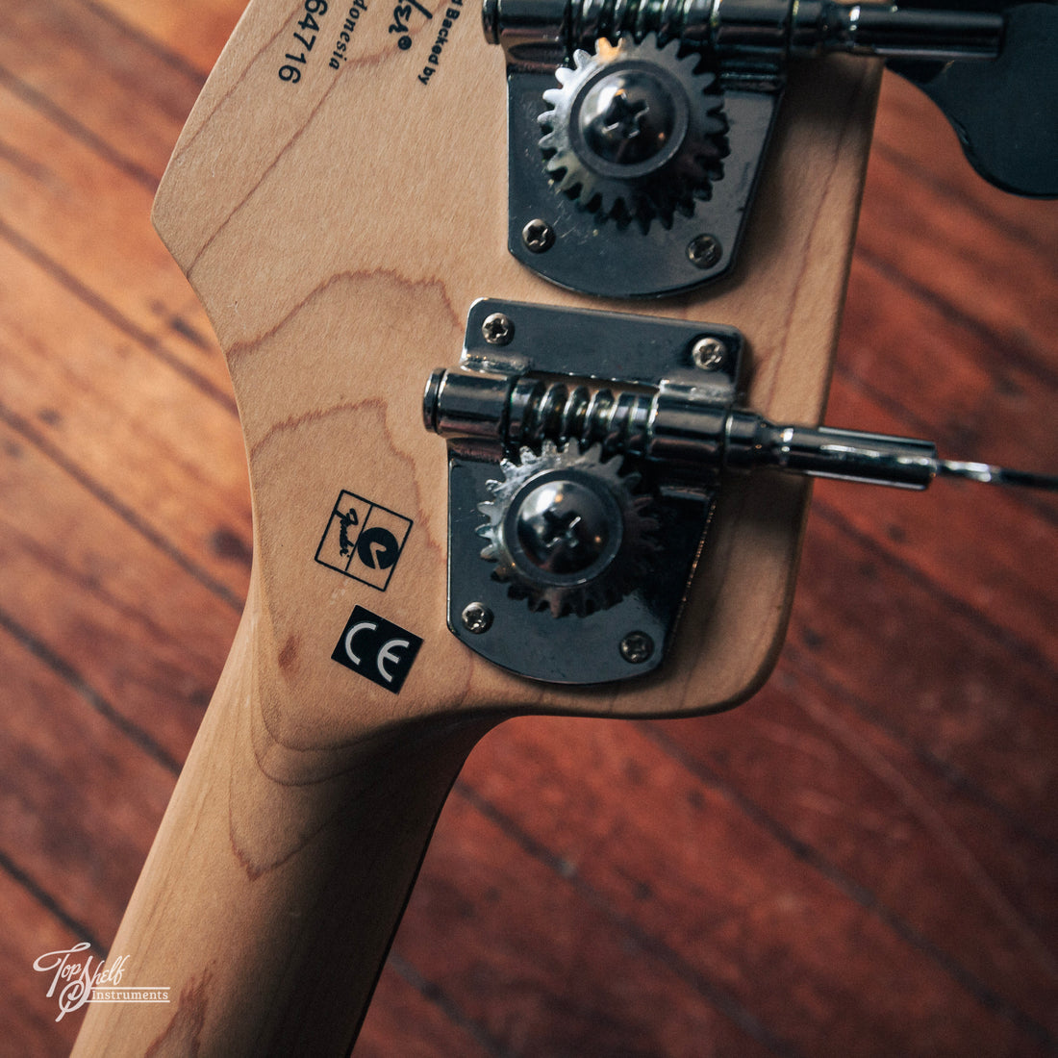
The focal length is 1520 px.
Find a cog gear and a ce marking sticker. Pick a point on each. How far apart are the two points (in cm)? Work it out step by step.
Cog gear: pixel (635, 131), depth ~ 22.9 cm
Ce marking sticker: pixel (377, 648), depth ~ 25.7 cm
Difference in the image plane ~ 9.0 cm
Depth difference = 25.7 - 22.9 = 2.8 cm
Total distance = sqrt(difference in the image plane**2 + depth difference**2) = sqrt(9.0**2 + 2.8**2) = 9.4 cm
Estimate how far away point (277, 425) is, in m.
0.259
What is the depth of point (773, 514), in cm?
23.8
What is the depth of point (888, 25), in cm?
21.8
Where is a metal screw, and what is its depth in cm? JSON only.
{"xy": [628, 116], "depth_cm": 22.9}
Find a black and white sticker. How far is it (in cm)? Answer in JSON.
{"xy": [363, 540], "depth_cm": 25.7}
